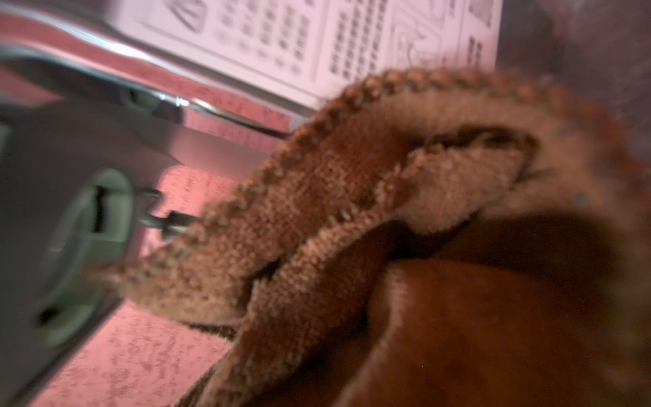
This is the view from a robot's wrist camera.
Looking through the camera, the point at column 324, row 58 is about 0.066 metres away.
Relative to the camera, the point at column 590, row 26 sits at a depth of 0.091 metres.
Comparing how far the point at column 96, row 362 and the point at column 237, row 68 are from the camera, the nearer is the point at column 237, row 68.
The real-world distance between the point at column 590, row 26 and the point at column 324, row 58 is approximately 0.114 metres.
